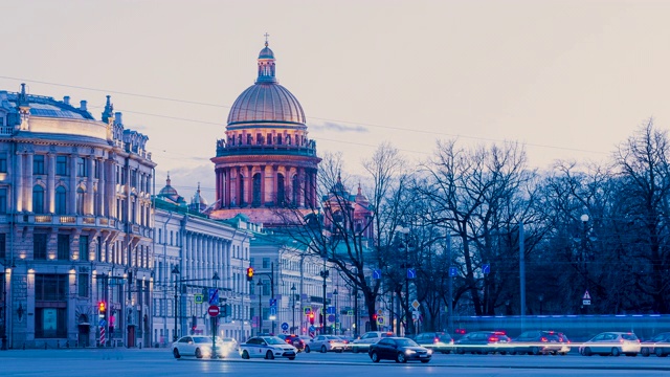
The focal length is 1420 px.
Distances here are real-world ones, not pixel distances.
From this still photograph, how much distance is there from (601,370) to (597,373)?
3478 millimetres

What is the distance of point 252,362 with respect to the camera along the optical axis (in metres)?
64.8

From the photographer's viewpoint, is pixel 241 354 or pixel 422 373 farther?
pixel 241 354

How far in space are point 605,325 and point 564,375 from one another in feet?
107

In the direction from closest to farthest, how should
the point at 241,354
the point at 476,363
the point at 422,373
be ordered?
the point at 422,373, the point at 476,363, the point at 241,354

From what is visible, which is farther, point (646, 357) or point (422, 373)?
point (646, 357)

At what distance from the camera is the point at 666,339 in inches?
2876

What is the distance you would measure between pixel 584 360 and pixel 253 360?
15.7 m

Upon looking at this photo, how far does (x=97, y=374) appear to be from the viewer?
48.7 metres

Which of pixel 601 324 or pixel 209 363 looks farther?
pixel 601 324

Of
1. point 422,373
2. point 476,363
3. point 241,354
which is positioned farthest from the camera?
point 241,354

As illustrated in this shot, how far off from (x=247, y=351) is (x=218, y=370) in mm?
19212

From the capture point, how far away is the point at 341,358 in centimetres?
7356

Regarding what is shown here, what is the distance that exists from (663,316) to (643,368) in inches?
949

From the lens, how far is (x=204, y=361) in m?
68.4

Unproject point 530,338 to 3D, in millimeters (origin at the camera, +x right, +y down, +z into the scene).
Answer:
(10928, 8409, 79625)

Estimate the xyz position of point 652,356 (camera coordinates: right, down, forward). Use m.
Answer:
(16.43, 8.69, 73.56)

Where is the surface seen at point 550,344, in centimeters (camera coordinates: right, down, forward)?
(1184, 856, 7831)

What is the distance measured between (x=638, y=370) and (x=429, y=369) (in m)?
8.31

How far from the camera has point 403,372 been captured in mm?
51875

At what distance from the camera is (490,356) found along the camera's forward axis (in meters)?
75.0

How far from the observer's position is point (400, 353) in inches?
2539

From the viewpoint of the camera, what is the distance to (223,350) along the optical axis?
254ft
